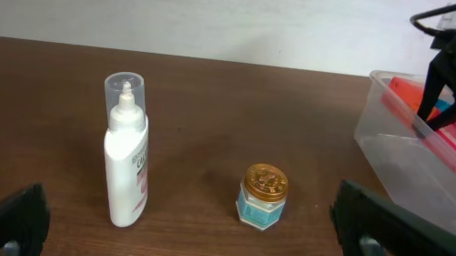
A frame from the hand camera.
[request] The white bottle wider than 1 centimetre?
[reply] yep
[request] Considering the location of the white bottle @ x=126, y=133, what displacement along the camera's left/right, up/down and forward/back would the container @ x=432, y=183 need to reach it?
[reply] left by 27.7 centimetres; up by 5.5 centimetres; back by 5.1 centimetres
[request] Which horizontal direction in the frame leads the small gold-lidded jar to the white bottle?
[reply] left
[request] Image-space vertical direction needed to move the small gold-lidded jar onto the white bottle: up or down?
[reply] up
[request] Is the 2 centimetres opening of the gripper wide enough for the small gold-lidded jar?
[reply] nope
